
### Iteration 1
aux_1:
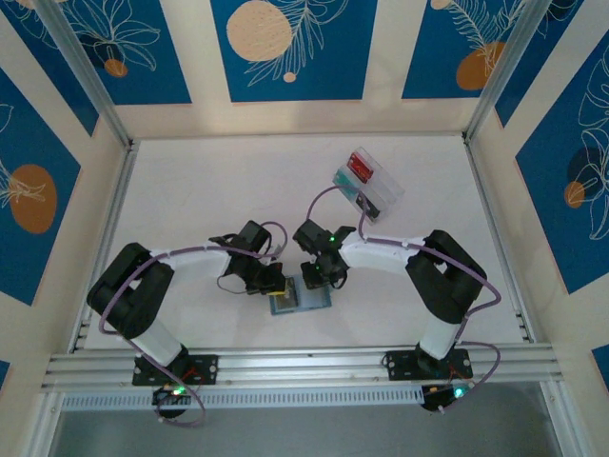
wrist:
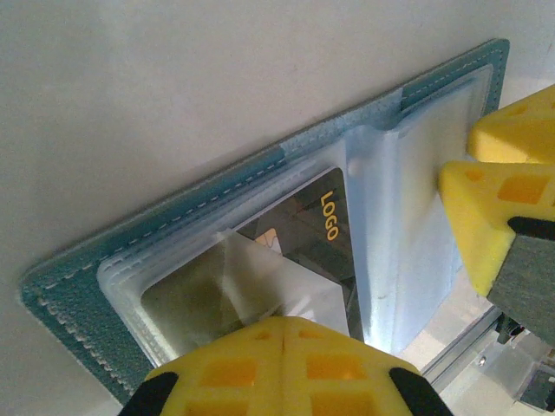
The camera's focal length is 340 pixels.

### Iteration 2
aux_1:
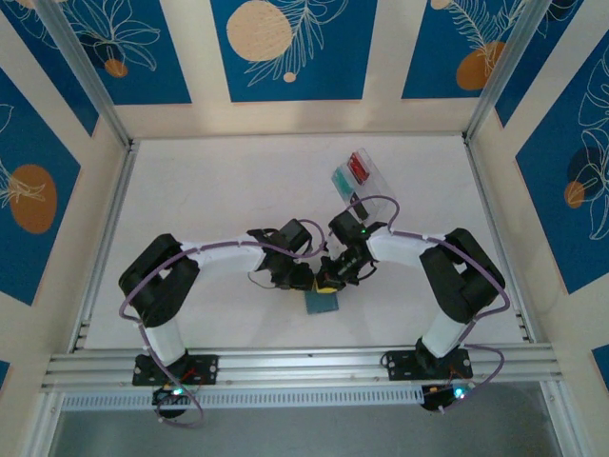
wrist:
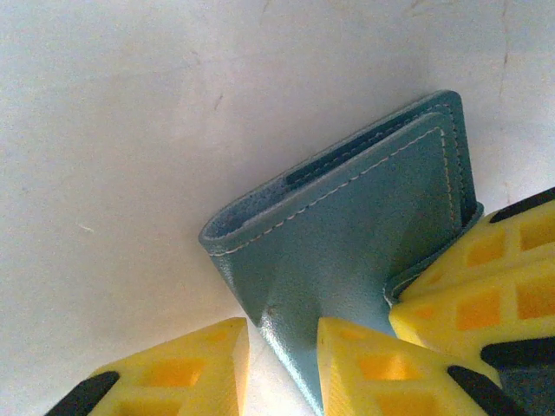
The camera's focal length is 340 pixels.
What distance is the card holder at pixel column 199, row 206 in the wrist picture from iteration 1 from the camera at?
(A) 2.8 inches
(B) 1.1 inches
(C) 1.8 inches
A
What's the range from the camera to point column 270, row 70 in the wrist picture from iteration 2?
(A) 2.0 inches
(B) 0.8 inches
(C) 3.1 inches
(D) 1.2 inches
C
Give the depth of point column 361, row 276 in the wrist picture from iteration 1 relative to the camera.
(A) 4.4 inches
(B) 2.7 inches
A
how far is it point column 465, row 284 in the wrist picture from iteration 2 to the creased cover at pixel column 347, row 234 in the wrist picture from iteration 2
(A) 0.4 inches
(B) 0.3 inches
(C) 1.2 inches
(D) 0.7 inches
C
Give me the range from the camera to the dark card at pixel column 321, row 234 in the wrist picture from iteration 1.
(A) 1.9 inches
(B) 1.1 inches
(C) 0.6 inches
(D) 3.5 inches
D
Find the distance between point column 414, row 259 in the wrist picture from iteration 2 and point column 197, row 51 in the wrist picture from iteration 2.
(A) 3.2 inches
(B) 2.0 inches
A
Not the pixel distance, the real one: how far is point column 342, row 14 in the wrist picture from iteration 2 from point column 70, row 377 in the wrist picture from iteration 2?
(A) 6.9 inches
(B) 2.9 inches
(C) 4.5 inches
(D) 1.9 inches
C
